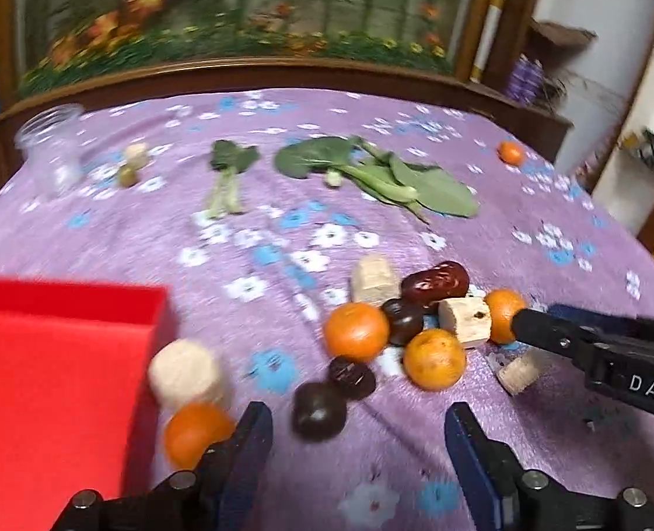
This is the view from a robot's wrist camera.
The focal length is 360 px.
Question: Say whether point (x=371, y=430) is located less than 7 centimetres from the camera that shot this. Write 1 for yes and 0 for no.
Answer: 0

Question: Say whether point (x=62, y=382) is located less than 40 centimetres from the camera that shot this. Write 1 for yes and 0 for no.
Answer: 1

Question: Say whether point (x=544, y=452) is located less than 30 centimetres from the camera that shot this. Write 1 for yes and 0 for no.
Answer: 1

